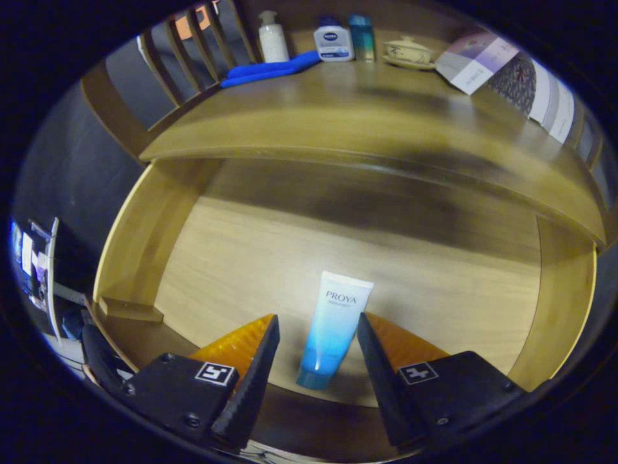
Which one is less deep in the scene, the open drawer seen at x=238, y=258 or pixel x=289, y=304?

pixel x=289, y=304

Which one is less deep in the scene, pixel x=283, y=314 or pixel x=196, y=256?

pixel x=283, y=314

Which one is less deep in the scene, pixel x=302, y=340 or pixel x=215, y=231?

pixel x=302, y=340

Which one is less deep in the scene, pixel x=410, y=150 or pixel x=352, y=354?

pixel x=410, y=150

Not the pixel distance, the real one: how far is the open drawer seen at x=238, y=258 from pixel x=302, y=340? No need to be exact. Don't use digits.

twelve centimetres

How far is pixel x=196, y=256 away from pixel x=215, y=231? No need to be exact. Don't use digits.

four centimetres

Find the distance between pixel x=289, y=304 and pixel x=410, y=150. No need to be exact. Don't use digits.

eighteen centimetres

